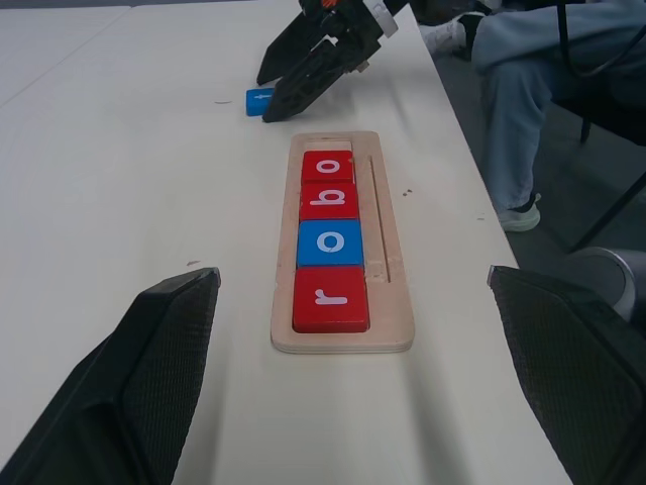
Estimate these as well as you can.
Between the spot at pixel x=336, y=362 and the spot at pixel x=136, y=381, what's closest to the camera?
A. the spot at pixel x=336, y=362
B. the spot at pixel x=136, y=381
B.

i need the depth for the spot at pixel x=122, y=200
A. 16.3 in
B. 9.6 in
B.

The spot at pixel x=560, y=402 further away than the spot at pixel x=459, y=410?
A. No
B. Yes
A.

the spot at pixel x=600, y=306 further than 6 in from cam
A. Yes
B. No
B.

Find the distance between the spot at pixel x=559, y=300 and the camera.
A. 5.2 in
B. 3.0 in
B.

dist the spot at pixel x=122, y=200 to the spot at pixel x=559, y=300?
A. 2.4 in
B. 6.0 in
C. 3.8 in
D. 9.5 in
D.

